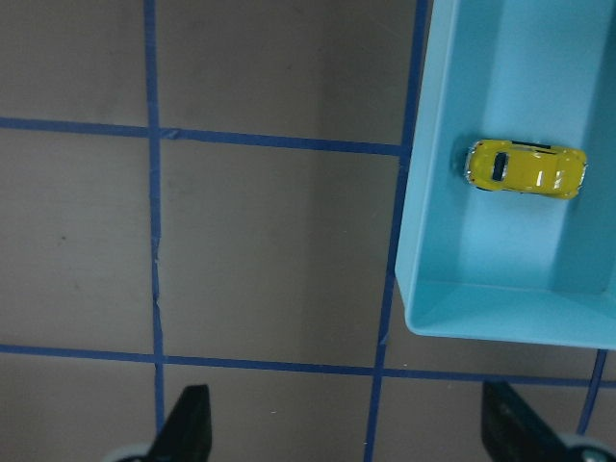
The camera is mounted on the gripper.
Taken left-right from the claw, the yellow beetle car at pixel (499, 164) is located 6.1 inches to the right.
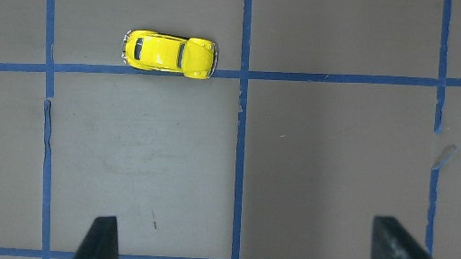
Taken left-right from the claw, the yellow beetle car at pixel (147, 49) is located 3.4 inches to the left.
